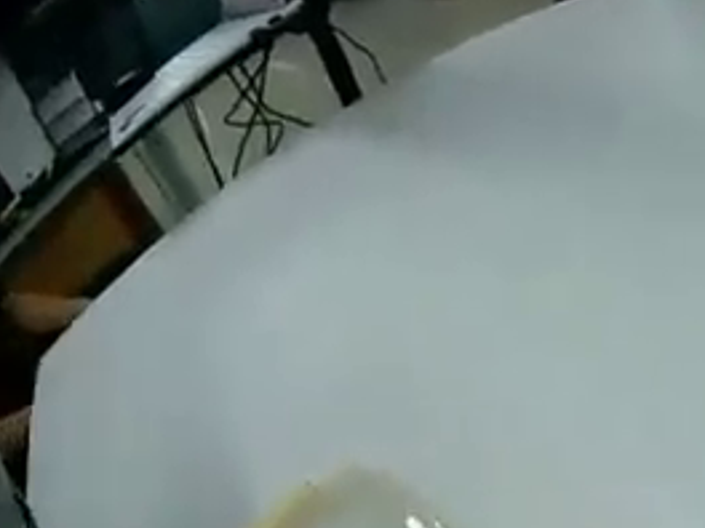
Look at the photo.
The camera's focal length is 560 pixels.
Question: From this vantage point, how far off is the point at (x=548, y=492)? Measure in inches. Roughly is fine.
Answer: roughly 8in

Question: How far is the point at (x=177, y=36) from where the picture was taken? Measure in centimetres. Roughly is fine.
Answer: roughly 532cm

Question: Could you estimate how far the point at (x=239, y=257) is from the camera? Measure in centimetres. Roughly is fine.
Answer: roughly 51cm

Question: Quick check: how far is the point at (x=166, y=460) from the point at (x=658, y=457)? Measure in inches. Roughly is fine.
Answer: roughly 12in

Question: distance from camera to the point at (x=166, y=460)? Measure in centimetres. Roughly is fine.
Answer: roughly 35cm

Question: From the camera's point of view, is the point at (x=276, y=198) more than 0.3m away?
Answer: yep

